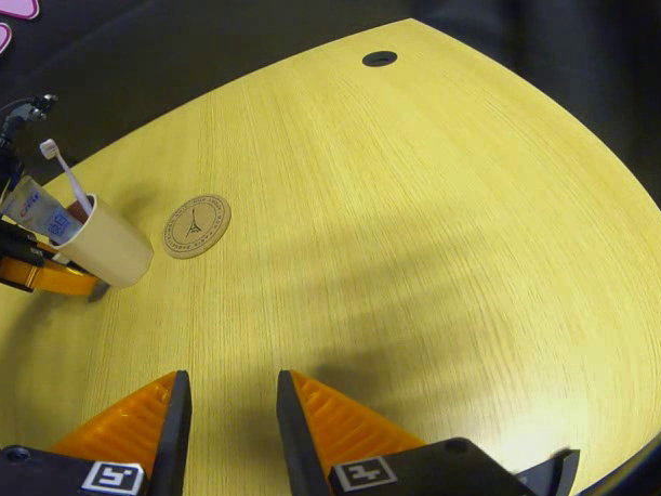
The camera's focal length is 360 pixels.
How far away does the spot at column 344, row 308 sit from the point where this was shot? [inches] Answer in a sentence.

The spot at column 344, row 308 appears at a camera distance of 10.5 inches.

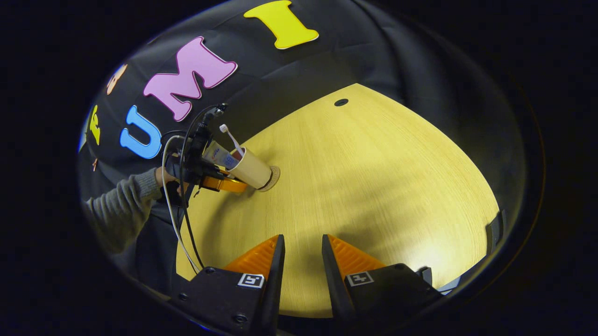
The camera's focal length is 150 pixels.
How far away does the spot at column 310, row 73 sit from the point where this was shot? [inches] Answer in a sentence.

The spot at column 310, row 73 appears at a camera distance of 18.3 inches.

